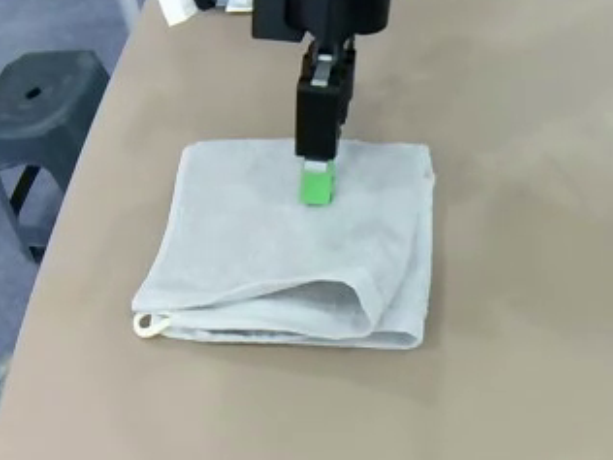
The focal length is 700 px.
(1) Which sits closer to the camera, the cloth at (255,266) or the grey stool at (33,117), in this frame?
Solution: The cloth
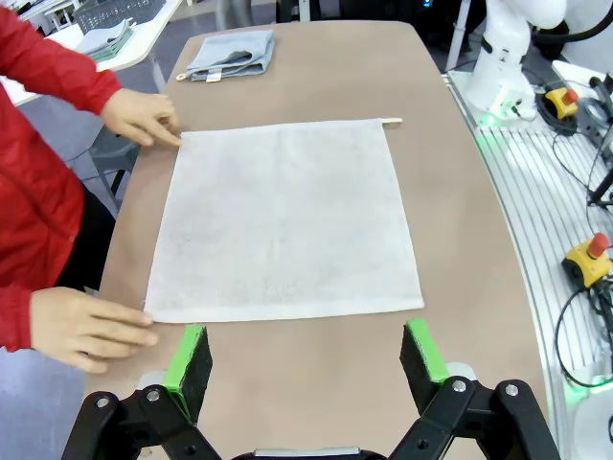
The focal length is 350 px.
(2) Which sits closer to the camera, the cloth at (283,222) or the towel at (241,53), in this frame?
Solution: The cloth
